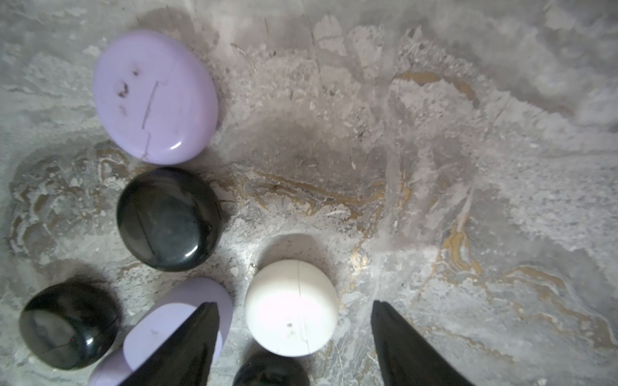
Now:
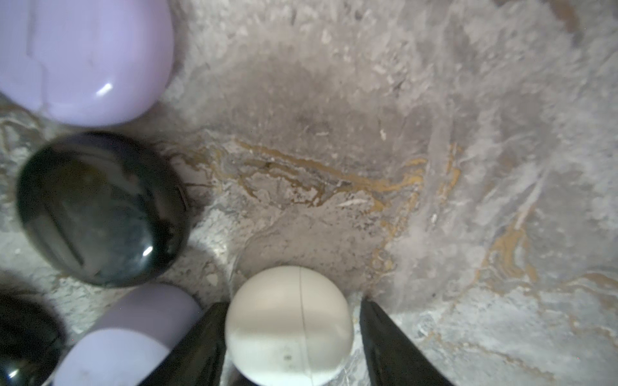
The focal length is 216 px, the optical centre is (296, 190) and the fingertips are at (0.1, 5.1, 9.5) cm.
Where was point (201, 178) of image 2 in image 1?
[229, 196]
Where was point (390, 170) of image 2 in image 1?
[360, 189]
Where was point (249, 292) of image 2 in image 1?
[261, 279]
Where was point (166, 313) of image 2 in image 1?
[206, 293]
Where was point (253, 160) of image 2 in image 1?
[265, 184]
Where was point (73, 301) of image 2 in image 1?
[131, 289]
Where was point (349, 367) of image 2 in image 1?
[340, 348]
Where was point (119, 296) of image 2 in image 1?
[165, 285]
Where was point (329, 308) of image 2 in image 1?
[321, 293]
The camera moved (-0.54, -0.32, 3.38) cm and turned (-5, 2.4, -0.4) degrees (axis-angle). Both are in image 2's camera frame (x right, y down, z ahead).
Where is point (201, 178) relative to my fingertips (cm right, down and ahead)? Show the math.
Match in image 1: (229, 196)
Lens distortion: small
Corrected for the turn = (229, 196) rotated by (5, -2.4, 0.4) degrees = (219, 177)
Disparity in x = 219 - 201 = 18 px
Pixels from centre = 219 - 296 = -77 px
Depth = (focal length · move right - pixels from centre · move ahead) / disparity = (216 · (-0.54) - (-77) · 3.38) / 18 = (-116.64 - (-260.26)) / 18 = 143.62 / 18 = 8.0 cm
Right of the camera = (x - centre x) · depth / focal length = (201 - 296) · 8.0 / 216 = -3.5 cm
Down from the camera = (y - centre y) · depth / focal length = (178 - 190) · 8.0 / 216 = -0.4 cm
Offset = (right, down, depth) - fingertips = (-3.5, -0.4, 8.0) - (0.1, 5.1, 9.5) = (-3.6, -5.5, -1.5) cm
Between the fingers? no
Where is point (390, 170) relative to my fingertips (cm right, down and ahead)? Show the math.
Match in image 1: (360, 189)
Lens distortion: small
Corrected for the turn = (360, 189) rotated by (5, -2.4, 0.4) degrees = (351, 171)
Disparity in x = 351 - 390 = -39 px
Pixels from centre = 351 - 296 = 55 px
Depth = (focal length · move right - pixels from centre · move ahead) / disparity = (216 · (-0.54) - 55 · 3.38) / (-39) = (-116.64 - 185.9) / (-39) = -302.54 / (-39) = 7.8 cm
Right of the camera = (x - centre x) · depth / focal length = (390 - 296) · 7.8 / 216 = 3.4 cm
Down from the camera = (y - centre y) · depth / focal length = (170 - 190) · 7.8 / 216 = -0.7 cm
Offset = (right, down, depth) - fingertips = (3.4, -0.7, 7.8) - (0.1, 5.1, 9.5) = (3.3, -5.8, -1.7) cm
Between the fingers? no
